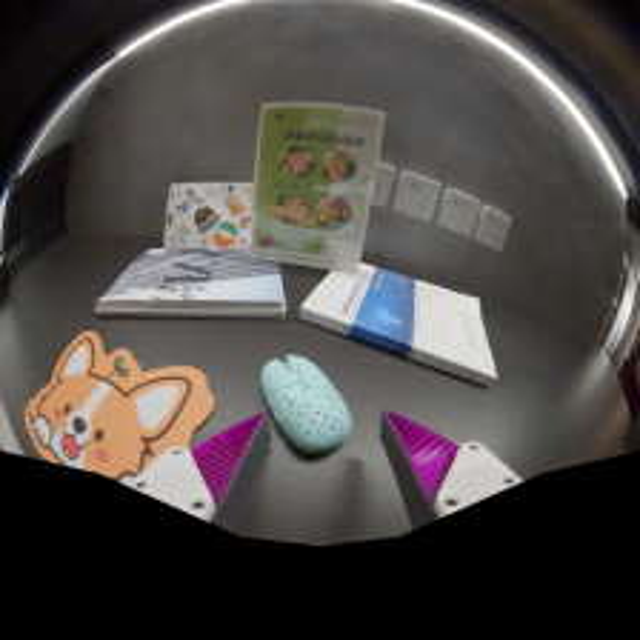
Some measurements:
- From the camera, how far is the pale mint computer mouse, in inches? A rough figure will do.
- 8 inches
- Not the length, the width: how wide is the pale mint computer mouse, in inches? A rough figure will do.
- 2 inches
